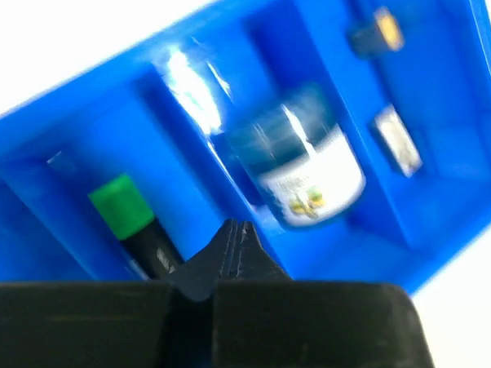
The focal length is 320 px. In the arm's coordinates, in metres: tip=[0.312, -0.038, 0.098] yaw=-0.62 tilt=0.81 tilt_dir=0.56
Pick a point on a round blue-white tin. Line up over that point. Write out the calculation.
Round blue-white tin: at (302, 168)
Where the gripper would land: (200, 199)
Error right in the image: about 0.042 m
Error up in the image: about 0.025 m
Image right, in the arm's axes = (cos(yaw), sin(yaw)) = (cos(-0.62), sin(-0.62)) = (0.814, -0.581)
Image up, in the arm's axes = (-sin(yaw), cos(yaw)) = (0.581, 0.814)
Move = error right * image right + error up * image up = 0.042 * (0.814, -0.581) + 0.025 * (0.581, 0.814) = (0.049, -0.004) m
Goal = tip + move = (0.312, -0.038) + (0.049, -0.004) = (0.361, -0.042) m
Length of the move = sqrt(0.049^2 + (-0.004)^2) = 0.049 m
Lined up already (within 0.02 m)? 0.049 >= 0.02, so no
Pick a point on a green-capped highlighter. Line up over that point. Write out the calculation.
Green-capped highlighter: at (126, 213)
Where the gripper would land: (200, 199)
Error right in the image: about -0.049 m
Error up in the image: about -0.002 m
Image right, in the arm's axes = (cos(yaw), sin(yaw)) = (cos(-0.62), sin(-0.62)) = (0.814, -0.581)
Image up, in the arm's axes = (-sin(yaw), cos(yaw)) = (0.581, 0.814)
Move = error right * image right + error up * image up = -0.049 * (0.814, -0.581) + (-0.002) * (0.581, 0.814) = (-0.041, 0.027) m
Goal = tip + move = (0.312, -0.038) + (-0.041, 0.027) = (0.271, -0.011) m
Length of the move = sqrt((-0.041)^2 + 0.027^2) = 0.049 m
Lined up already (within 0.02 m)? 0.049 >= 0.02, so no
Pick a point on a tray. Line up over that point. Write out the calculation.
Tray: at (453, 229)
Where the gripper would land: (200, 199)
Error right in the image: about 0.155 m
Error up in the image: about -0.019 m
Image right, in the arm's axes = (cos(yaw), sin(yaw)) = (cos(-0.62), sin(-0.62)) = (0.814, -0.581)
Image up, in the arm's axes = (-sin(yaw), cos(yaw)) = (0.581, 0.814)
Move = error right * image right + error up * image up = 0.155 * (0.814, -0.581) + (-0.019) * (0.581, 0.814) = (0.115, -0.106) m
Goal = tip + move = (0.312, -0.038) + (0.115, -0.106) = (0.427, -0.144) m
Length of the move = sqrt(0.115^2 + (-0.106)^2) = 0.156 m
Lined up already (within 0.02 m)? 0.156 >= 0.02, so no
